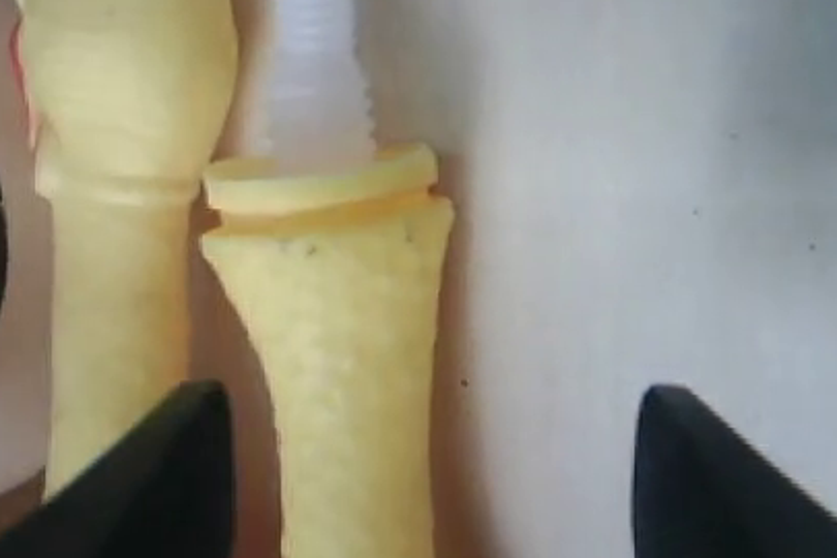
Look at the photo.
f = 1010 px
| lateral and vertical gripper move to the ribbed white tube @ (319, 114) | 1.9 cm to the left / 2.5 cm up |
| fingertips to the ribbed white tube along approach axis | 5.7 cm |
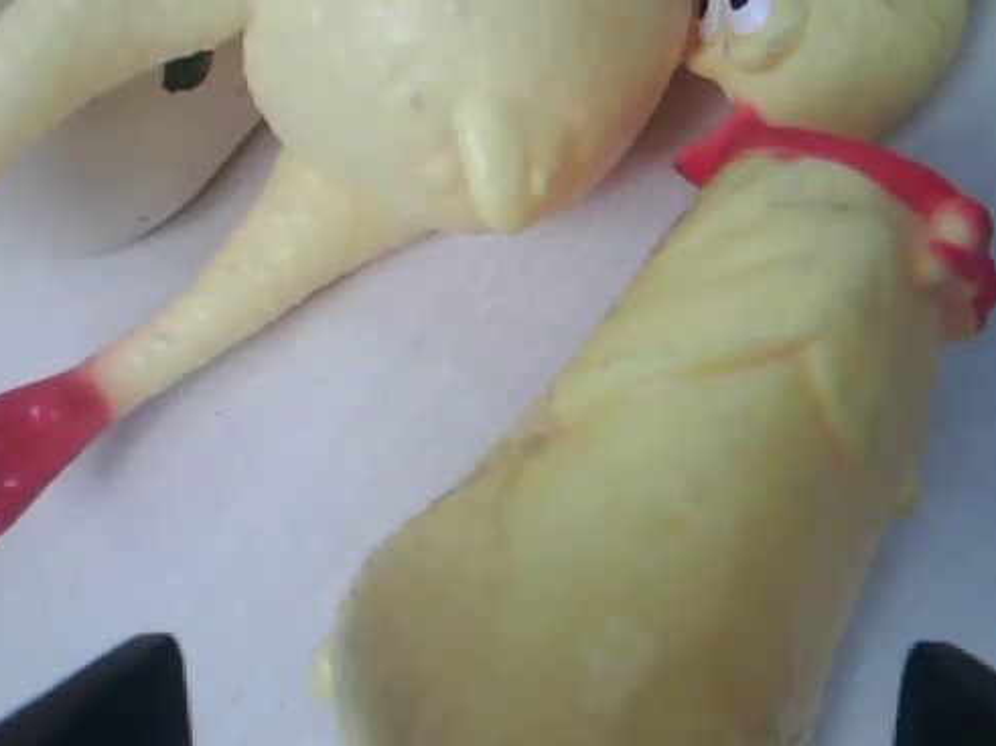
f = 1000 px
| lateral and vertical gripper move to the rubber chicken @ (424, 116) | 2.0 cm to the left / 6.4 cm up |
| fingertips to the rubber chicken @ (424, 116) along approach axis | 6.8 cm |
